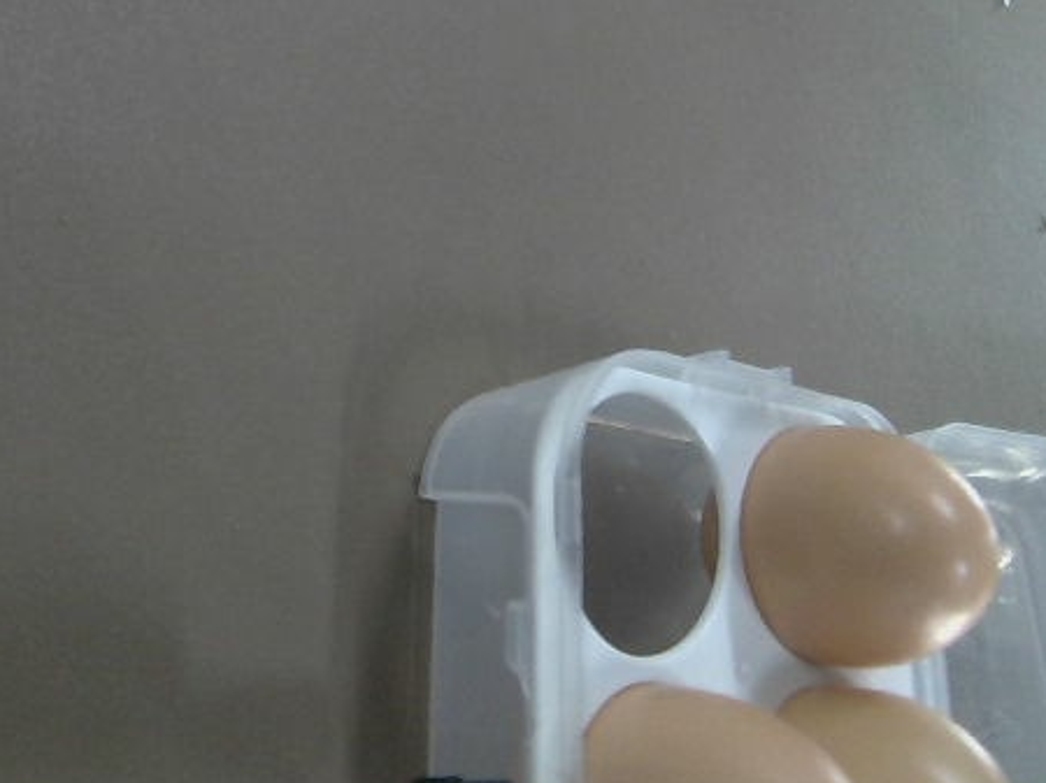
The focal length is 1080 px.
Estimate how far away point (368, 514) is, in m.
0.183
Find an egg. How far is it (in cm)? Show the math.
Location: (870, 554)
Edge pixels: (742, 547), (998, 547)
Apparent span = 998 - 742 = 256 px
Actual span ≈ 4.2 cm
Depth = focal length * actual span / apparent span = 1080 * 4.2 / 256 = 17.7 cm
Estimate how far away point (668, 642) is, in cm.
18.6
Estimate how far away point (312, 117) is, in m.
0.195
